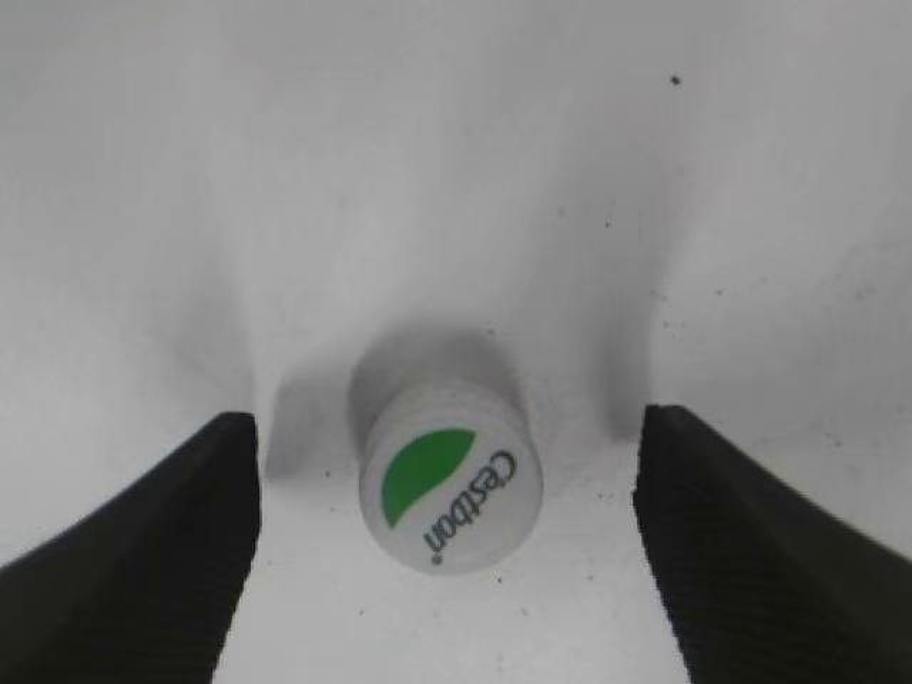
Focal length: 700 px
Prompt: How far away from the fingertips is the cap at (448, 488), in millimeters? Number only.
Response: 9

